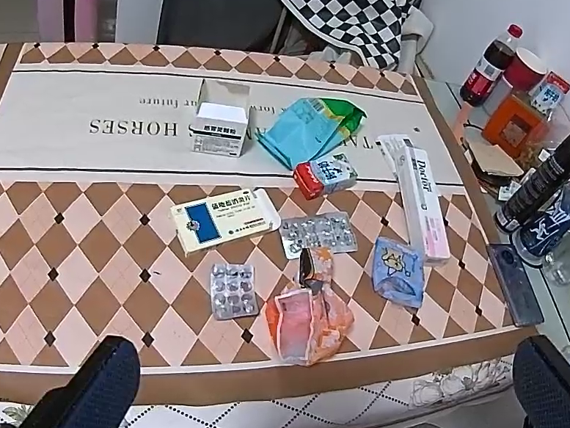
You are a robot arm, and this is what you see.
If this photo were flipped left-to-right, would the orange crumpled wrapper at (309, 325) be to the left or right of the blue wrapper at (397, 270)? right
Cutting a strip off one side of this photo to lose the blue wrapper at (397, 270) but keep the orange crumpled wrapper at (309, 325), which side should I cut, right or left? right
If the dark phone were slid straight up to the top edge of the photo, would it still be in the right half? yes
